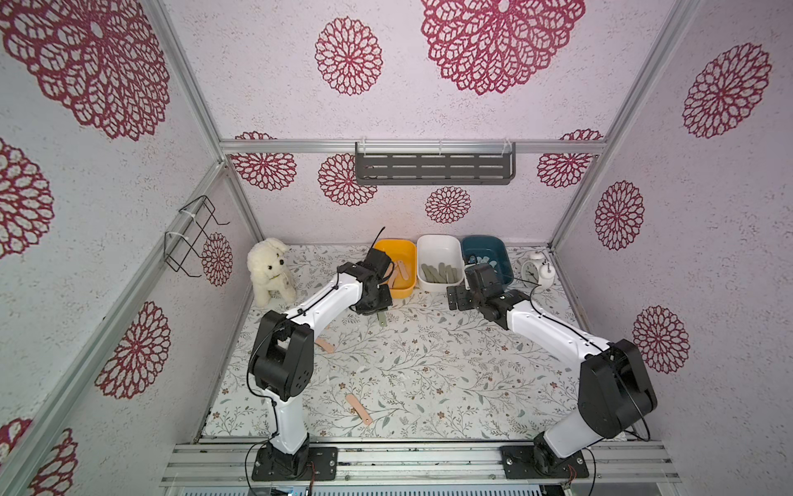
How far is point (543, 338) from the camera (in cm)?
55.5
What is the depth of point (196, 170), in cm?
87.1
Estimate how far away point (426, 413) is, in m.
0.83
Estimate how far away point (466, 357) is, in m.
0.94
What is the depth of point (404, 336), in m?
0.99
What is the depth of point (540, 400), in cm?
86.0
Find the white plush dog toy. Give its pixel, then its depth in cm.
(270, 278), 96.3 cm
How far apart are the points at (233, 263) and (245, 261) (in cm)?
18.3
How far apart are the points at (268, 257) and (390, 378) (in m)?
0.52
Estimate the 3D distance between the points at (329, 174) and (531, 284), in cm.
79.7
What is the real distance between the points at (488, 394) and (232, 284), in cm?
89.2
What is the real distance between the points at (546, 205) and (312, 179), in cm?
85.3
